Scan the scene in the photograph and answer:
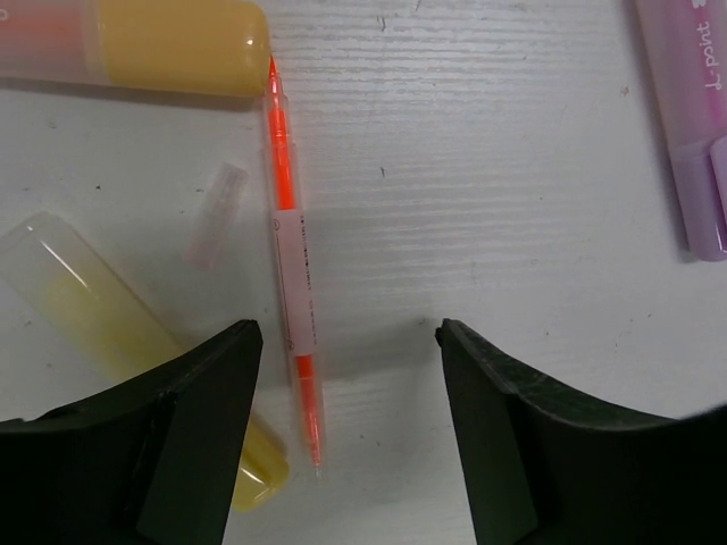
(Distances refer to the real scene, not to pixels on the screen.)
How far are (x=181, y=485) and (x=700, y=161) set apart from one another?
0.176 meters

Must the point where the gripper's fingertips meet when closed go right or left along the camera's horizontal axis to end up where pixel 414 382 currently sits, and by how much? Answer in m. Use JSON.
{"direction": "right", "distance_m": 0.023}

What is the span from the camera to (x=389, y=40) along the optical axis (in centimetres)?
13.4

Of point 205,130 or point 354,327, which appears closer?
point 205,130

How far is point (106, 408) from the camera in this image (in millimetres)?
75

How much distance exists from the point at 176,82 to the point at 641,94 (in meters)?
0.147

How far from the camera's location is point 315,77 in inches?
5.29

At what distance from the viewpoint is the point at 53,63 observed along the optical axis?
114mm

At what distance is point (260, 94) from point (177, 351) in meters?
0.085

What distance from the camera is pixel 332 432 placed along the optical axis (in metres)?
0.165

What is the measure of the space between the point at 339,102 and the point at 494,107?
5.0 centimetres

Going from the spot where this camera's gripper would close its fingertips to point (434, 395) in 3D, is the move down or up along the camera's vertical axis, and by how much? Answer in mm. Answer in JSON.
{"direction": "down", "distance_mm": 28}

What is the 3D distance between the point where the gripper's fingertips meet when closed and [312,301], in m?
0.015

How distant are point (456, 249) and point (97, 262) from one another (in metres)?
0.115

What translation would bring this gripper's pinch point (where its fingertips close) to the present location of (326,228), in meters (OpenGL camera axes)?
(-0.007, 0.033, 0.003)

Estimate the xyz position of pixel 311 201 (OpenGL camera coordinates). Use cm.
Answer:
(-1.8, 2.5, -14.3)

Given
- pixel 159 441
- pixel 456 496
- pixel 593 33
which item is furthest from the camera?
pixel 456 496

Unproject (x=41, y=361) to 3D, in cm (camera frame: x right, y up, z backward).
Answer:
(-10.7, -2.7, -14.5)

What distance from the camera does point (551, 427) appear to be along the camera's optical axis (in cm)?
6.1

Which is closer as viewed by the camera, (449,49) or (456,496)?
(449,49)

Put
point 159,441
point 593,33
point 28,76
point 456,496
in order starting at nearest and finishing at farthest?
point 159,441 → point 28,76 → point 593,33 → point 456,496

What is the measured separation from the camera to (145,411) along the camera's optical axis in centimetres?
7.4

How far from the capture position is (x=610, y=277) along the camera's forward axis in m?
0.163

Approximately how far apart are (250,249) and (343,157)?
42mm

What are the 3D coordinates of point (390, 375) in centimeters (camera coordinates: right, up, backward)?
(0.9, -3.5, -16.2)

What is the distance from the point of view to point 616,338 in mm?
170

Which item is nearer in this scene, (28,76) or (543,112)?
(28,76)
